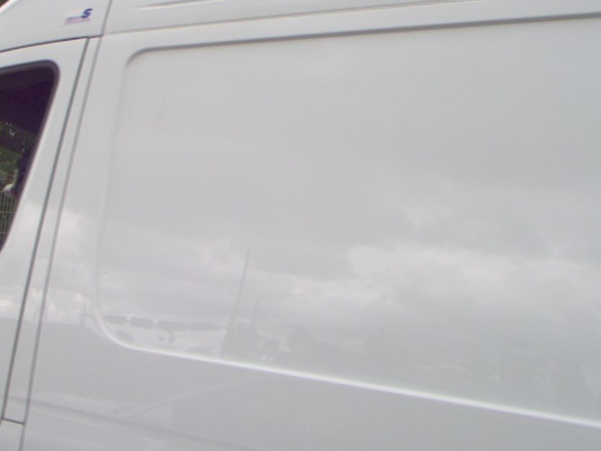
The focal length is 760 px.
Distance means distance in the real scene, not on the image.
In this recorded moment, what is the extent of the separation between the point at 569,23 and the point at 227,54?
0.80 metres

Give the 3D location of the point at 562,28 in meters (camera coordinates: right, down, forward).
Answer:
(0.52, -0.39, 1.71)

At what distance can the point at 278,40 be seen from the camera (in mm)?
1915

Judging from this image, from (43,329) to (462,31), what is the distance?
1.24 m

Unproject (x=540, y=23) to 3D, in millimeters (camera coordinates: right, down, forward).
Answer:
(456, -378, 1629)

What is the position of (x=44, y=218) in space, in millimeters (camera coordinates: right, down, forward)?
(-987, -31, 2807)

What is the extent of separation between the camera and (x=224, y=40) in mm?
1993

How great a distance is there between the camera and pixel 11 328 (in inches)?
78.4

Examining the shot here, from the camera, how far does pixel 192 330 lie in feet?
5.59

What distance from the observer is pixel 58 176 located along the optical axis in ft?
10.1

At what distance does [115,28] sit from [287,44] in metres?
0.54

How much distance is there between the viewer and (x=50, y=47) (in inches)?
86.9

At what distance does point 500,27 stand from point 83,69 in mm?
1128

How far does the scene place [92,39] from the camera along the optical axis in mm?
2175

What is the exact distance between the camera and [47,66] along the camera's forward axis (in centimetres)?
219

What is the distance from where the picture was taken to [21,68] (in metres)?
2.25
